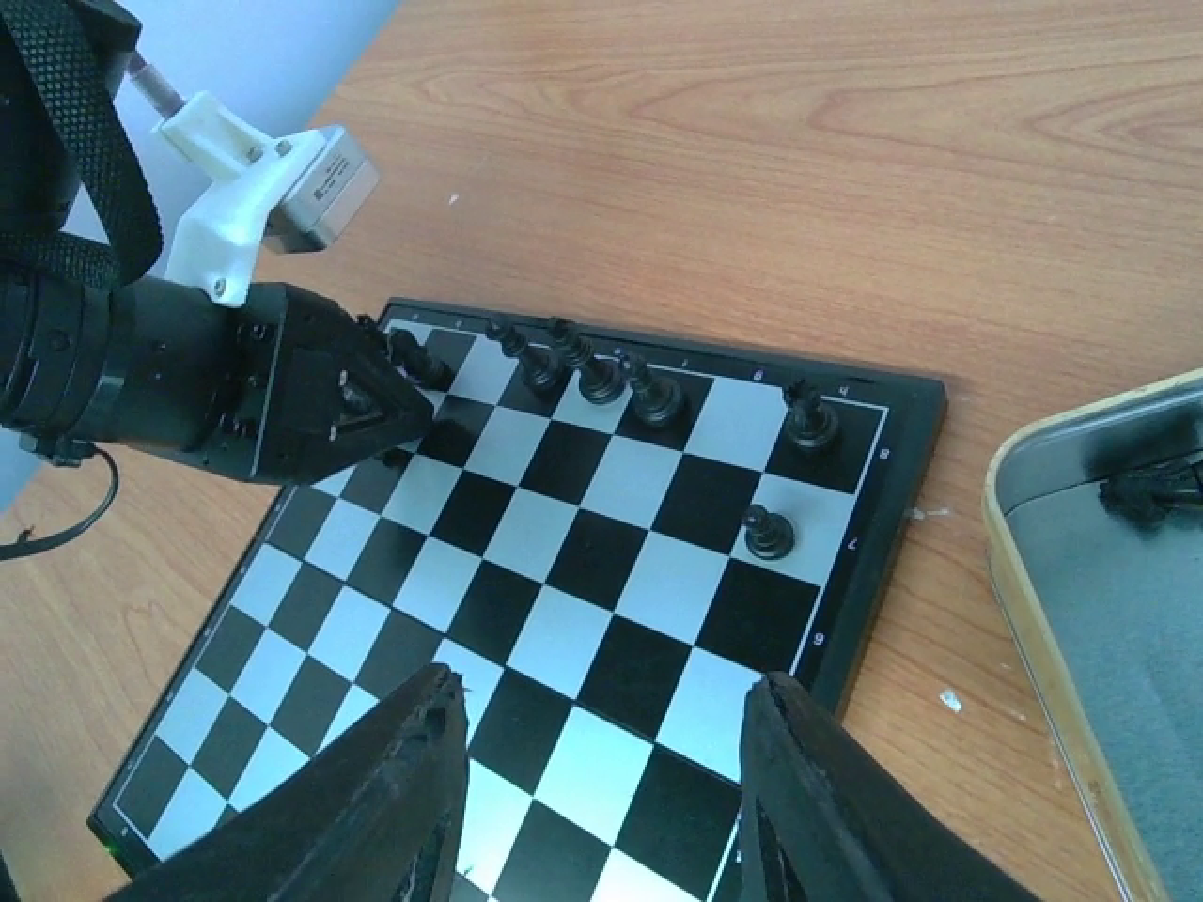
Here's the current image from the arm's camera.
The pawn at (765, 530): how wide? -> 1.6 centimeters
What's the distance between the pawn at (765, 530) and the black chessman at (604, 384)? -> 9.1 centimeters
